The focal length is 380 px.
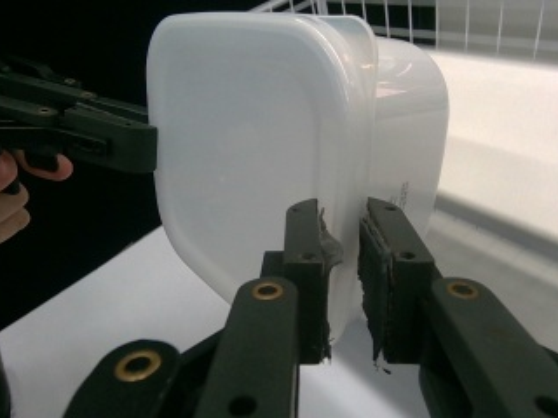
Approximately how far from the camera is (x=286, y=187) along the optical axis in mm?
145

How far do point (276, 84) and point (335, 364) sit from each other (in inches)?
11.28

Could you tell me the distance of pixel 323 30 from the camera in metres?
0.105

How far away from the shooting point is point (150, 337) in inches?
16.65

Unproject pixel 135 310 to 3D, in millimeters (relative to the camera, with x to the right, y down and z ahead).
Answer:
(-167, 120, 457)

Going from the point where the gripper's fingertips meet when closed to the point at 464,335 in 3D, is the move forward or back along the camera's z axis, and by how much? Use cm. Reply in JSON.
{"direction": "back", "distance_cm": 5.5}

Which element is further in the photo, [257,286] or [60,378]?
[60,378]

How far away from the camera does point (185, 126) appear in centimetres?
18.5

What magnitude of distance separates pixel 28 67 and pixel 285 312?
226 mm

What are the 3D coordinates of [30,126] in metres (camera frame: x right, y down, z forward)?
(-0.107, -0.036, 0.171)

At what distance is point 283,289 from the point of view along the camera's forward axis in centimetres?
6.9

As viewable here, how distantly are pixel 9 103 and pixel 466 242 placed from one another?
0.380 meters

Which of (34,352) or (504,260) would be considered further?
(34,352)

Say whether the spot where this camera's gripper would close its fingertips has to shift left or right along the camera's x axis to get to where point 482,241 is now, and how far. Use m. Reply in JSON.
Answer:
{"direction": "right", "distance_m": 0.191}

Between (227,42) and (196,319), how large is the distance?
34.2 cm

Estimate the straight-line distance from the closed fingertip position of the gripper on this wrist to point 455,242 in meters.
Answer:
0.318

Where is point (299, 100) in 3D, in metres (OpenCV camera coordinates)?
(0.006, -0.034, 0.118)

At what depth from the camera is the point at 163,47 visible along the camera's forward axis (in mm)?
180

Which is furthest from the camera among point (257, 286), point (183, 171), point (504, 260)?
point (504, 260)

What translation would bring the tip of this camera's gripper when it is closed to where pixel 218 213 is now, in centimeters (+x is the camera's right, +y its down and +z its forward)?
(-4.7, -0.4, 7.9)

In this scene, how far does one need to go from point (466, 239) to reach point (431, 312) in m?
0.354

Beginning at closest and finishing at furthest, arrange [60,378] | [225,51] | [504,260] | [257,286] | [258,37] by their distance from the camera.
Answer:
[257,286] < [258,37] < [225,51] < [504,260] < [60,378]

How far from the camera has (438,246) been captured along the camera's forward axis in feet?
1.261

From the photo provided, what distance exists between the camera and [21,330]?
0.482 meters

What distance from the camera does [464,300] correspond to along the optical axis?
6.6 cm

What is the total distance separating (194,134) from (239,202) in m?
0.039
